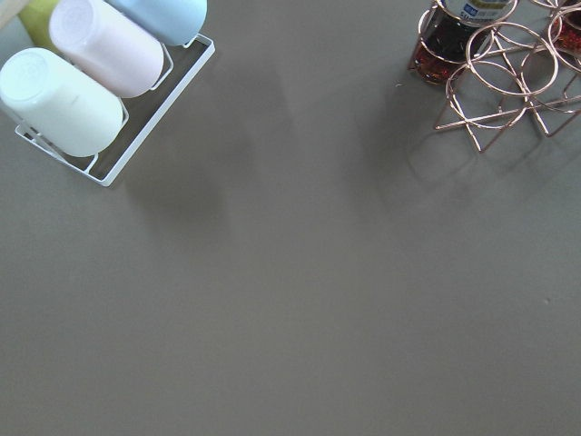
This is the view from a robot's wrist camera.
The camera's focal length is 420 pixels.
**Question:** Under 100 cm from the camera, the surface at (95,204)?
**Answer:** Yes.

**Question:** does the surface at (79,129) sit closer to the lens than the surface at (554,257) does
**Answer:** Yes.

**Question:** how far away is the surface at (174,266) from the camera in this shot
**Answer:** Maybe 45.3 cm.

